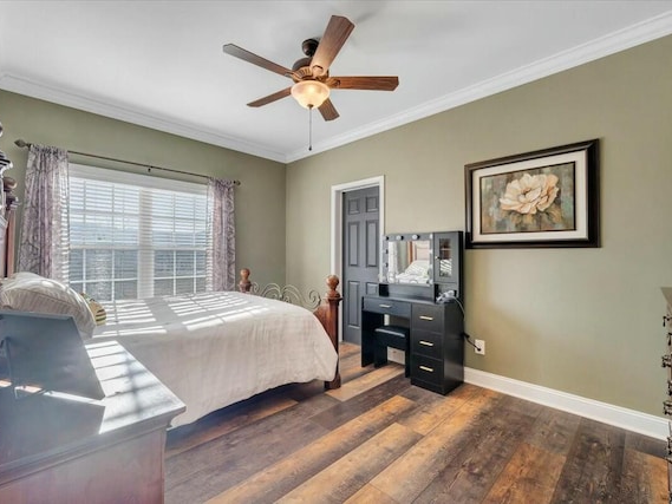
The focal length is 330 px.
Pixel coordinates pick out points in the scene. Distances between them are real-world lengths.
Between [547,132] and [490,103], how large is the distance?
0.56 metres

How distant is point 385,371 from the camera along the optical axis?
3.35 metres

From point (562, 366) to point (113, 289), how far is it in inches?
168

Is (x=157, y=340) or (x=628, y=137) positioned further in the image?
(x=628, y=137)

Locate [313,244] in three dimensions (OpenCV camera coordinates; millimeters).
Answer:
(-330, -103, 4670)

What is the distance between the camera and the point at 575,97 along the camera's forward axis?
2567mm

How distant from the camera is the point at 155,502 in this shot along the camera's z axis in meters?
0.77

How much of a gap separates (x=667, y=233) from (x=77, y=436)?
10.4 feet

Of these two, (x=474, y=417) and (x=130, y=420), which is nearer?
(x=130, y=420)

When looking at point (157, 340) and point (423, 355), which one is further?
point (423, 355)

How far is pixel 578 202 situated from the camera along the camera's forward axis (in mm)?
2544

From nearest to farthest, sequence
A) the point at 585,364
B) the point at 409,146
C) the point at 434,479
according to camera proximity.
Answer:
the point at 434,479
the point at 585,364
the point at 409,146

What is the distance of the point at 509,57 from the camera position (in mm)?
2613

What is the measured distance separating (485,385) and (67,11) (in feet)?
13.9

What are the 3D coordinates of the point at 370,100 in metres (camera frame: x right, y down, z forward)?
(0.34, -1.51, 3.28)

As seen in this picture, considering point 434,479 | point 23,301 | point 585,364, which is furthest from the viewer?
point 585,364

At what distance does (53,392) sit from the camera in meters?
0.84

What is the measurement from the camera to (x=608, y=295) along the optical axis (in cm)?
243

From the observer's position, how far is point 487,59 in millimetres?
2638

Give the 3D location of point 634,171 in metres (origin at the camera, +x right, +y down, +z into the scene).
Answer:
(2.05, -0.55, 2.34)

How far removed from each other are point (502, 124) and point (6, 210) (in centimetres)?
409

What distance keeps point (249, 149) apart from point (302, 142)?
0.76 metres

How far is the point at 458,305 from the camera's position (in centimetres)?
306
